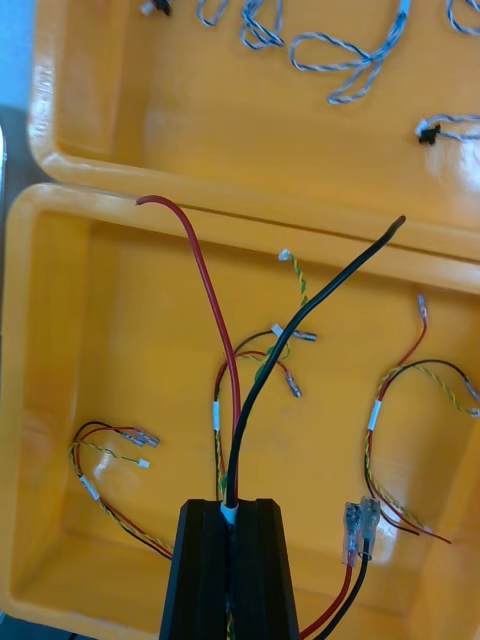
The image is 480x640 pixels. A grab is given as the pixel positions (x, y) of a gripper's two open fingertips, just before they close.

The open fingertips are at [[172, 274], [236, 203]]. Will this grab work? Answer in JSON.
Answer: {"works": false, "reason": "misses"}

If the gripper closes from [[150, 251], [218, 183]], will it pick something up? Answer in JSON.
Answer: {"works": true}

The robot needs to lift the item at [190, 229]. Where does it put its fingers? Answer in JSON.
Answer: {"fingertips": [[150, 254], [206, 173]]}

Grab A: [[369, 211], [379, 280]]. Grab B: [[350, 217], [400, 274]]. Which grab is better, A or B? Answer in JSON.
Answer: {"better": "B", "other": "slips"}

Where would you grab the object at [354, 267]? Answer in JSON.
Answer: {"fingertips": [[355, 228], [391, 265]]}

